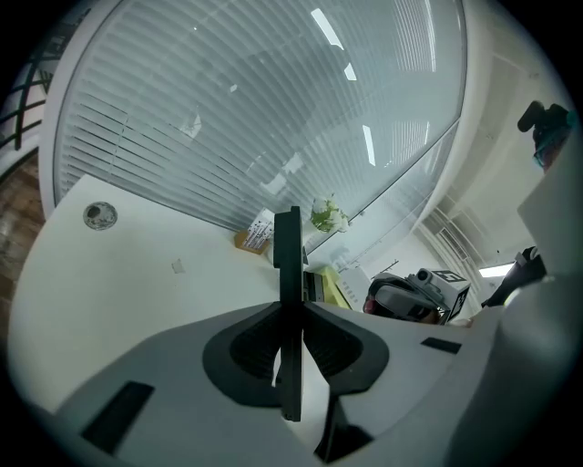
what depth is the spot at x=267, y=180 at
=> I'd estimate 37.4 centimetres.
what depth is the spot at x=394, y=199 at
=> I'd estimate 85.3 centimetres.
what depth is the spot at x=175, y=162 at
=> I'd estimate 22.2 centimetres.
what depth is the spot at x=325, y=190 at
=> I'd estimate 51.4 centimetres.
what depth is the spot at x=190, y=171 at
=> I'd estimate 25.5 centimetres.
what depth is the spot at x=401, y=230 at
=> I'd estimate 195.4 centimetres.
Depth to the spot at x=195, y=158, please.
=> 24.0 centimetres, roughly.
